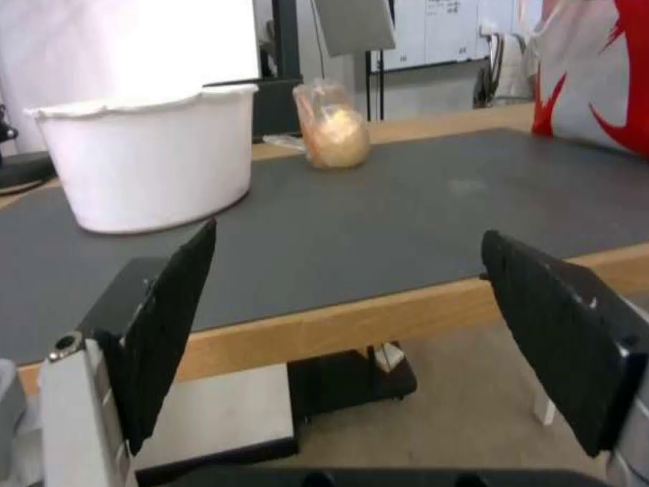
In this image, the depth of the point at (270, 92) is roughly 70 centimeters.
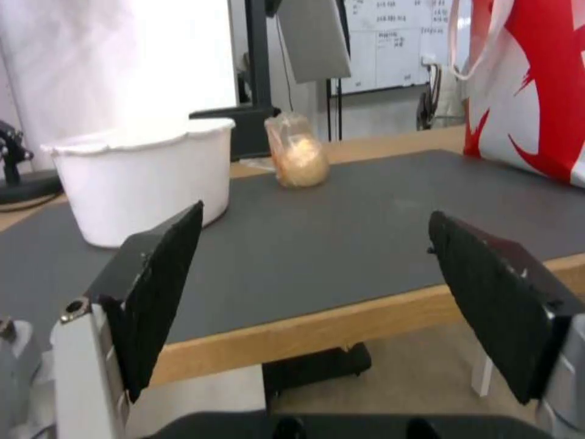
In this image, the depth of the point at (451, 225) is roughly 11 centimeters.
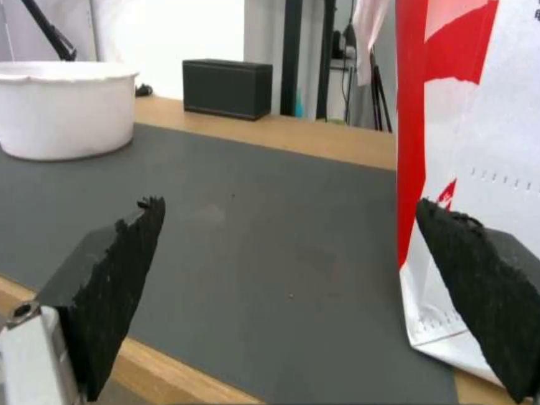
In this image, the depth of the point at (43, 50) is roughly 104 centimeters.
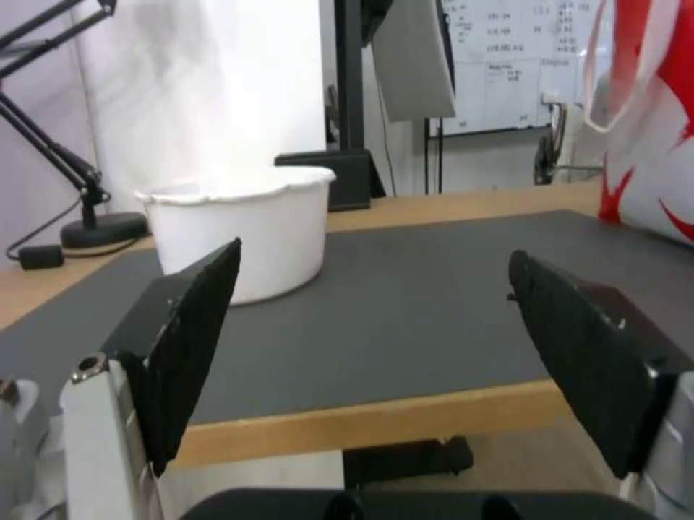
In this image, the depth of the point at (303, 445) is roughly 26 centimeters.
